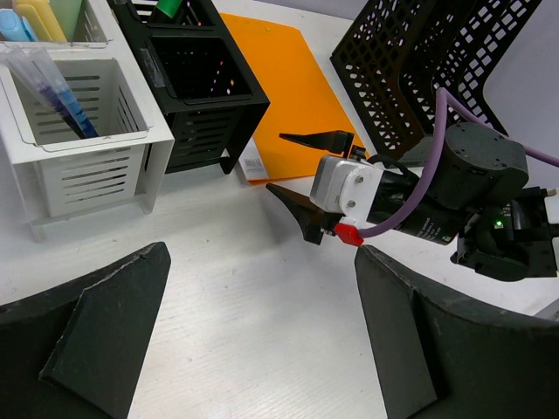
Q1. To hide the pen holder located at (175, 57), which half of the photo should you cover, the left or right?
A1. left

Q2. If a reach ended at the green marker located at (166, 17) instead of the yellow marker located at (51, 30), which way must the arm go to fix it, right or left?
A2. left

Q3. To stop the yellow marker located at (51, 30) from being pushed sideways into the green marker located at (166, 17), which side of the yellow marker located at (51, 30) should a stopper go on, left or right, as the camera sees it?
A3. right

